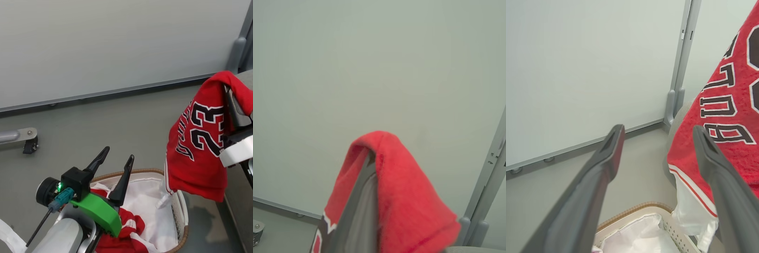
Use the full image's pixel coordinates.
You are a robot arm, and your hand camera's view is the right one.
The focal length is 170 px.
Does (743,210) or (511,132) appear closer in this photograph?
(743,210)

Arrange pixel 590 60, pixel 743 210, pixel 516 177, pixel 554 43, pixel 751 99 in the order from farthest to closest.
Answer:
pixel 516 177, pixel 590 60, pixel 554 43, pixel 751 99, pixel 743 210

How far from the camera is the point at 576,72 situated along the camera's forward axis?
551 millimetres

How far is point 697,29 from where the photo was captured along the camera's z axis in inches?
27.07

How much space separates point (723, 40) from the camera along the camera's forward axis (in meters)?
0.795

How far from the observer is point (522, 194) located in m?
0.612

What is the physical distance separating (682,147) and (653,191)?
0.422 m

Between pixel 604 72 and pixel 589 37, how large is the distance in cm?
11.9

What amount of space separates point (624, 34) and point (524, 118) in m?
0.410

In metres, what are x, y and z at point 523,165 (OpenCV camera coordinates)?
(-0.376, 0.133, 0.633)

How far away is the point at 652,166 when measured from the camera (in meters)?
0.719

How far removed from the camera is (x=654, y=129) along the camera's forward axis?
924 mm

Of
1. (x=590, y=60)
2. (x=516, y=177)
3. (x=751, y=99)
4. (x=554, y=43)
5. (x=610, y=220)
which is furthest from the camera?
(x=516, y=177)

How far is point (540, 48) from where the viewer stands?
473 millimetres

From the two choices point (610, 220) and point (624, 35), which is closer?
point (610, 220)

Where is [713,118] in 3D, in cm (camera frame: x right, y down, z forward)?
(10.1, -1.0, 20.2)

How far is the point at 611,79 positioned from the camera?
2.040ft

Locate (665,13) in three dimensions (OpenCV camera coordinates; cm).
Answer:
(11.7, -40.7, 58.4)

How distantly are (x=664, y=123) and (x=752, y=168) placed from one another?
0.796m

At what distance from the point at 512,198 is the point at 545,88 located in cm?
38.1

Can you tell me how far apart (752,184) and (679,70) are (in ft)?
2.218

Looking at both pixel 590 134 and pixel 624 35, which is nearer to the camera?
pixel 624 35

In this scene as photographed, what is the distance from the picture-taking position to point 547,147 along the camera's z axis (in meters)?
0.644
